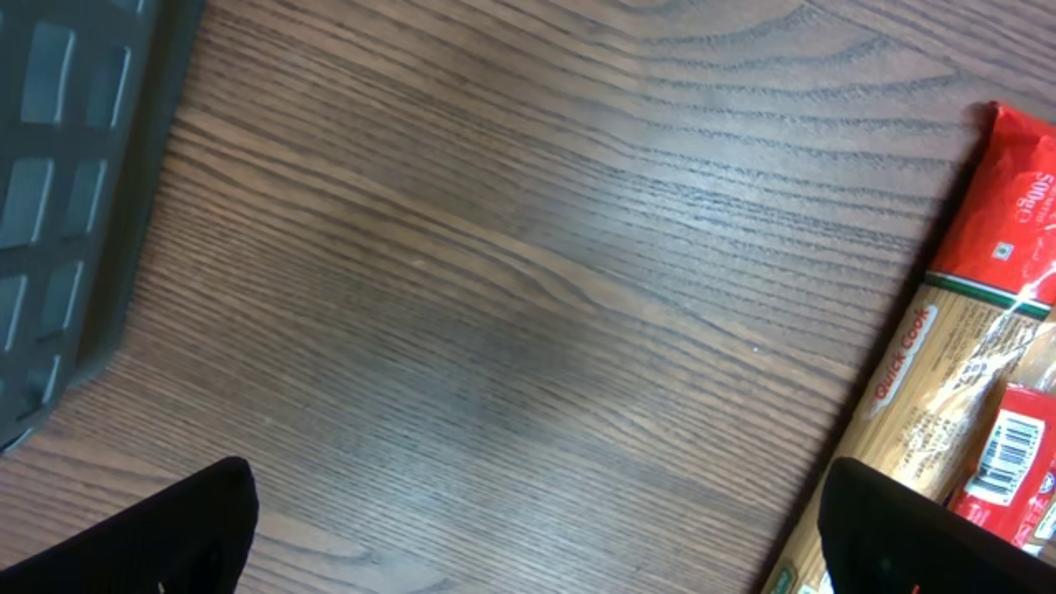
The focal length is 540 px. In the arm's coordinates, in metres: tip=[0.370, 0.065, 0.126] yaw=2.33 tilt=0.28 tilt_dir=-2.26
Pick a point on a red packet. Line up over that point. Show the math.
Red packet: pixel (1002, 497)
Going straight down, the gripper lands at: (538, 323)
Offset right in the image ≈ 0.166 m
Offset up in the image ≈ -0.050 m
Image right, in the arm's axes = (cos(yaw), sin(yaw)) = (cos(2.33), sin(2.33)) = (-0.688, 0.725)
Image up, in the arm's axes = (-sin(yaw), cos(yaw)) = (-0.725, -0.688)
Move = offset right · image right + offset up · image up = 0.166 · (-0.688, 0.725) + (-0.050) · (-0.725, -0.688) = (-0.078, 0.155) m
Target = tip + move = (0.370, 0.065) + (-0.078, 0.155) = (0.292, 0.220) m
Length of the move = √((-0.078)² + 0.155²) = 0.174 m
Already lined up (within 0.02 m)? 0.174 ≥ 0.02, so no
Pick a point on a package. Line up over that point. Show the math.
Package: pixel (980, 306)
Going straight down, the gripper lands at: (538, 323)
Offset right in the image ≈ 0.164 m
Offset up in the image ≈ 0.016 m
Image right, in the arm's axes = (cos(yaw), sin(yaw)) = (cos(2.33), sin(2.33)) = (-0.688, 0.725)
Image up, in the arm's axes = (-sin(yaw), cos(yaw)) = (-0.725, -0.688)
Move = offset right · image right + offset up · image up = 0.164 · (-0.688, 0.725) + 0.016 · (-0.725, -0.688) = (-0.124, 0.108) m
Target = tip + move = (0.370, 0.065) + (-0.124, 0.108) = (0.246, 0.173) m
Length of the move = √((-0.124)² + 0.108²) = 0.164 m
Already lined up (within 0.02 m)? 0.164 ≥ 0.02, so no
